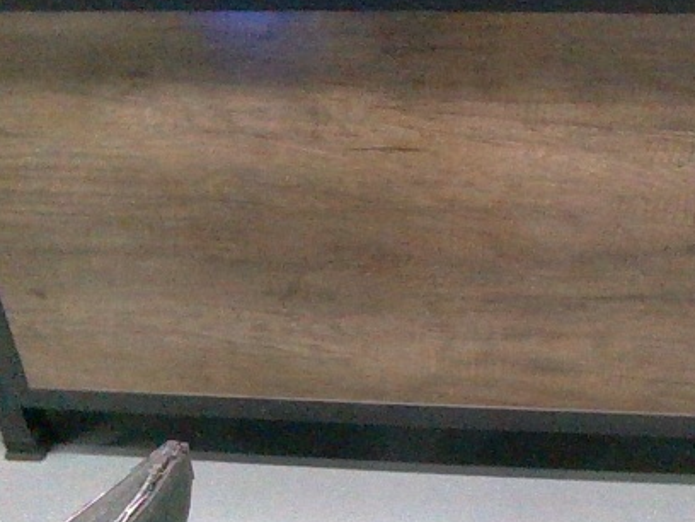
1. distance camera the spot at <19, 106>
63.0 cm
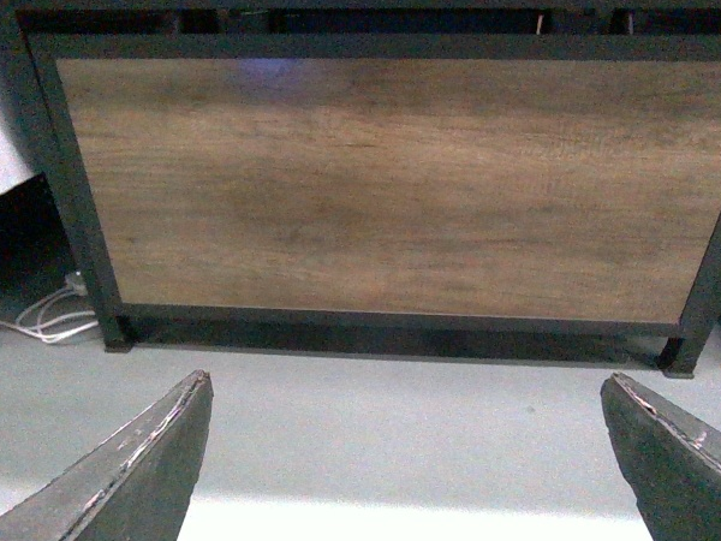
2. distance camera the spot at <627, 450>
8.9 cm
